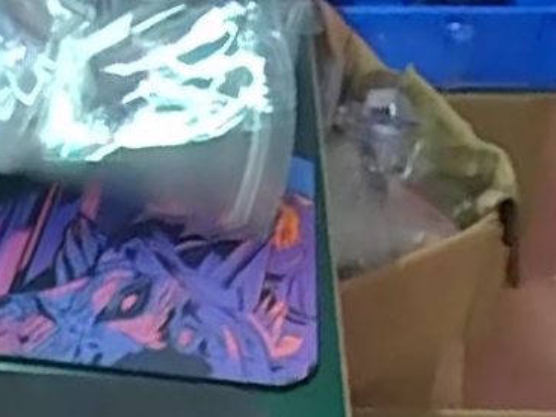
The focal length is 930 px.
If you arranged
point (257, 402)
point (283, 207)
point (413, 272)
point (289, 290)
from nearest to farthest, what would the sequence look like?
point (257, 402), point (289, 290), point (283, 207), point (413, 272)

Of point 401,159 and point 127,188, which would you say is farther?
point 401,159

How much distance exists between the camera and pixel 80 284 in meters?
0.570

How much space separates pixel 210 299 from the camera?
22.50 inches

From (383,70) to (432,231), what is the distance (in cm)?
31.9

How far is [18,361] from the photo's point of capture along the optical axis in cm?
51.9

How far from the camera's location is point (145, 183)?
620 millimetres

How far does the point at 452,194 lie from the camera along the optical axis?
116.1 centimetres

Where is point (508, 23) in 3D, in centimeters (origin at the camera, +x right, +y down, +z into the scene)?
(33.0, -26.8, 138.0)

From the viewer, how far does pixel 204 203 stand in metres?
0.623

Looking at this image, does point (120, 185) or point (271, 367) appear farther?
point (120, 185)

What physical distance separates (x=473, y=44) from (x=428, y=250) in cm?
40.3

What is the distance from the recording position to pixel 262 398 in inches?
20.65

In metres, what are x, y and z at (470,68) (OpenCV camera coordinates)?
(0.281, -0.206, 1.403)

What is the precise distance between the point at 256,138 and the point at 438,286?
55.6cm

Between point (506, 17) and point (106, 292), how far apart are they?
97.0cm

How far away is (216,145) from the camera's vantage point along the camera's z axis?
23.74 inches

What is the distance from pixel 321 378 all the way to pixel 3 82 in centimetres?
29.8

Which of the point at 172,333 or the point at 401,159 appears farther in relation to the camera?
the point at 401,159

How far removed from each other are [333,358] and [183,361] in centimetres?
8.6

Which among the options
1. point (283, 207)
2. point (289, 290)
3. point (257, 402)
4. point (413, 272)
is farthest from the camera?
point (413, 272)

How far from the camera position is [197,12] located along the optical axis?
2.150 feet

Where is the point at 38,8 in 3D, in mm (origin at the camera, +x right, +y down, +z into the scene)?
(-187, -156, 709)
